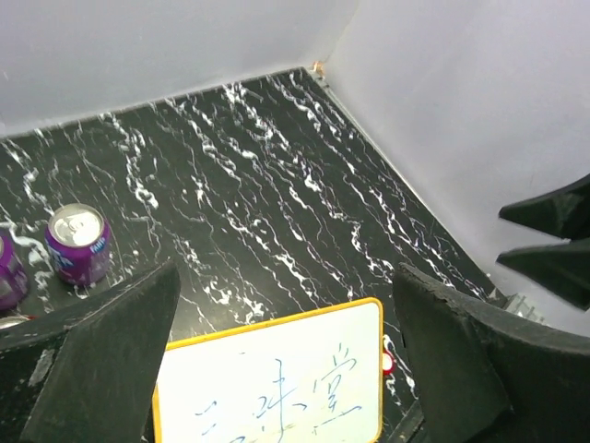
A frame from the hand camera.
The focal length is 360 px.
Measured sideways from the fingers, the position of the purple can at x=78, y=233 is 23.1 centimeters left.
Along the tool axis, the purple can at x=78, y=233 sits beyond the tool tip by 16.4 centimeters.
